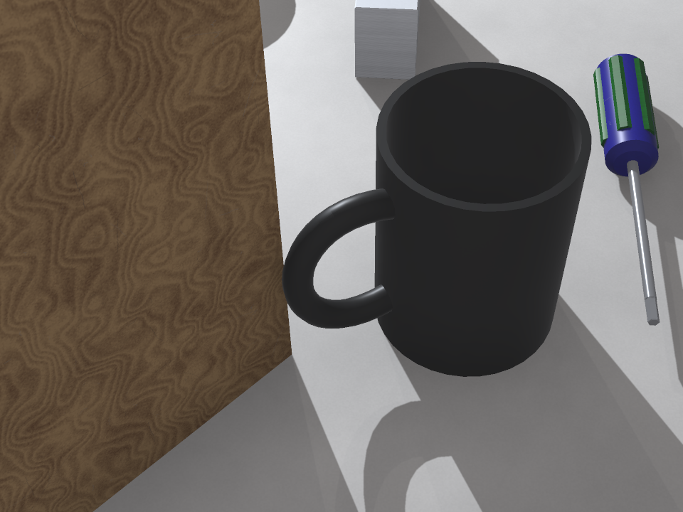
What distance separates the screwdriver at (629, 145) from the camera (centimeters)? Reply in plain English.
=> Depth: 42.3 centimetres.
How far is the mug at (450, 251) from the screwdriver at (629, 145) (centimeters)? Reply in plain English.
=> 13.0 centimetres
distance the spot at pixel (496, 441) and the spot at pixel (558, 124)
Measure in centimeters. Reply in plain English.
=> approx 10.7 centimetres
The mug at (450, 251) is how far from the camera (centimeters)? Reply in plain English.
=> 33.0 centimetres from the camera.
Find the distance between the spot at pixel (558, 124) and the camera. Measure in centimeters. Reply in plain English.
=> Roughly 35.1 centimetres from the viewpoint.
